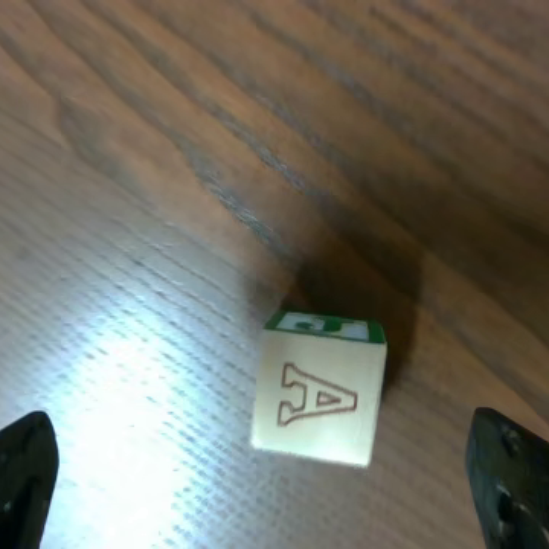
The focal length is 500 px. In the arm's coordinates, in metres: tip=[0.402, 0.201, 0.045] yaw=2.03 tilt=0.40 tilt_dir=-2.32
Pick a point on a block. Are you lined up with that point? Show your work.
Block: at (322, 351)
Where the gripper would land: (267, 409)
Offset right in the picture ≈ 0.013 m
Offset up in the picture ≈ 0.016 m
Picture right, in the arm's axes = (cos(yaw), sin(yaw)) = (cos(2.03), sin(2.03)) = (-0.443, 0.896)
Picture up, in the arm's axes = (-sin(yaw), cos(yaw)) = (-0.896, -0.443)
Move = offset right * picture right + offset up * picture up = 0.013 * (-0.443, 0.896) + 0.016 * (-0.896, -0.443) = (-0.020, 0.005) m
New position = tip + move = (0.402, 0.201) + (-0.020, 0.005) = (0.382, 0.206) m
Length of the move = sqrt((-0.020)^2 + 0.005^2) = 0.021 m
Lined up (within 0.02 m)? 0.021 >= 0.02, so no
